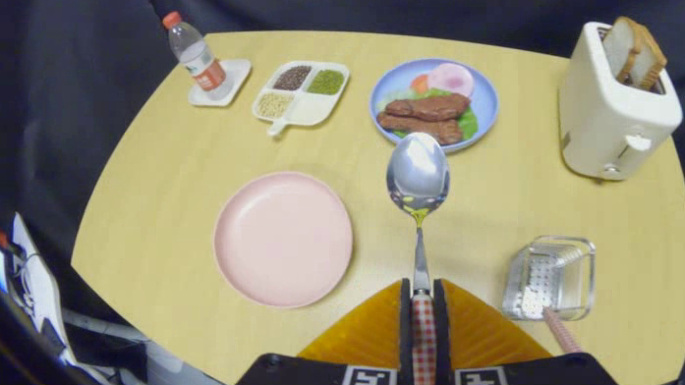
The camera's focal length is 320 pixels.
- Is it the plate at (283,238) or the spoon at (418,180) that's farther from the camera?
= plate
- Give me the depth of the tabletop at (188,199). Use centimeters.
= 51.9
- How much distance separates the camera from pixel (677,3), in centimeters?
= 25.4
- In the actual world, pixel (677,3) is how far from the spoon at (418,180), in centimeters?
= 82.7
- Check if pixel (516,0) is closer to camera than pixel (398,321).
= nope
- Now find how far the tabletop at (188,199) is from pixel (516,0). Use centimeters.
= 81.7
